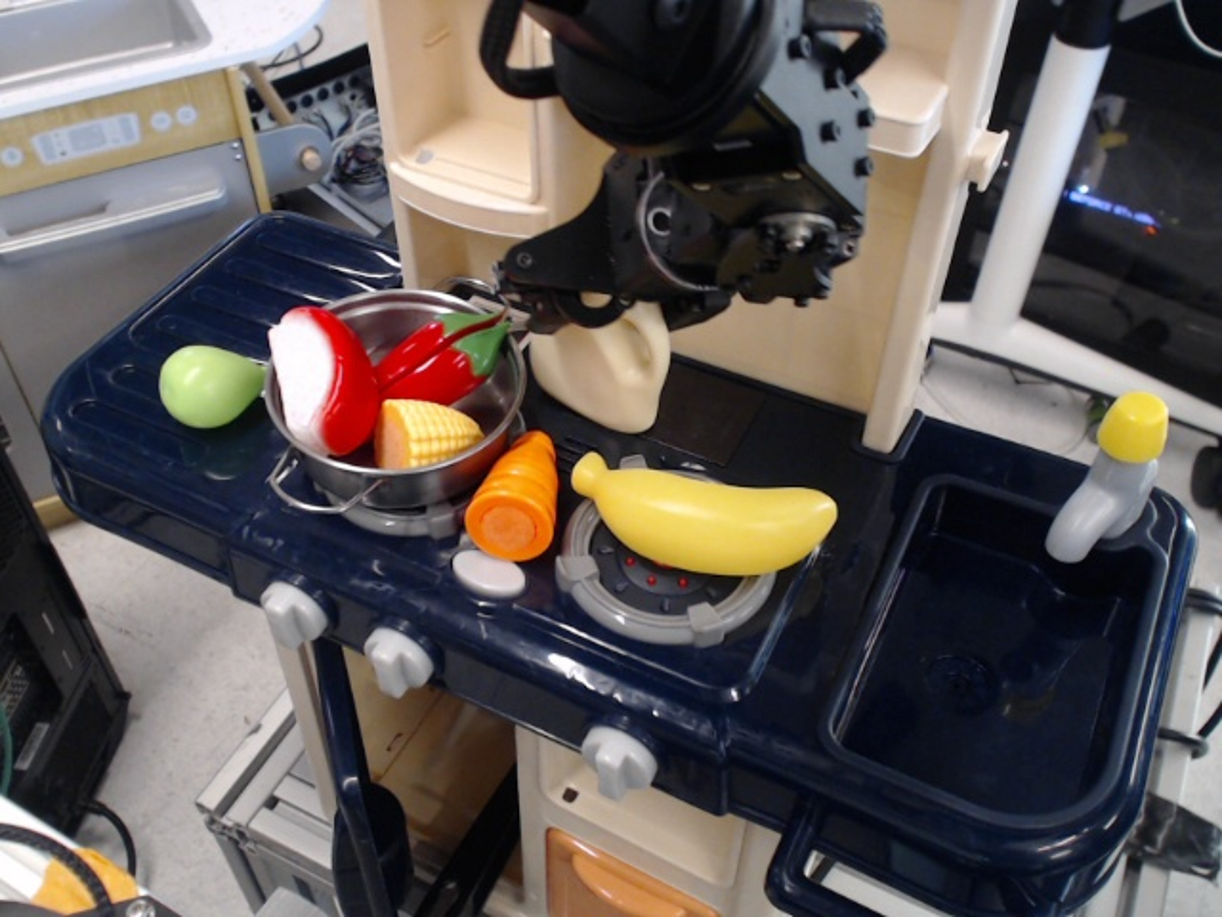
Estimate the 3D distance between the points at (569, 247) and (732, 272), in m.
0.08
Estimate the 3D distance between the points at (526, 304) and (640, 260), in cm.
5.9
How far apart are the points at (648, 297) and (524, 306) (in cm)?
4.7
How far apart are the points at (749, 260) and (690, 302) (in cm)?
11.3
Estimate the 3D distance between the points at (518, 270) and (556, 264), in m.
0.01
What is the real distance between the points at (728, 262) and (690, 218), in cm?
2.9
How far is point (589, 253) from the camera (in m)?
0.39
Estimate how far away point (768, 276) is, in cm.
32.5
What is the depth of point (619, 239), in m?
0.38
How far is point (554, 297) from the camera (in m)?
0.40
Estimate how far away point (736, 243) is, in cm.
30.5
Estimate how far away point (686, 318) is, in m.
0.43
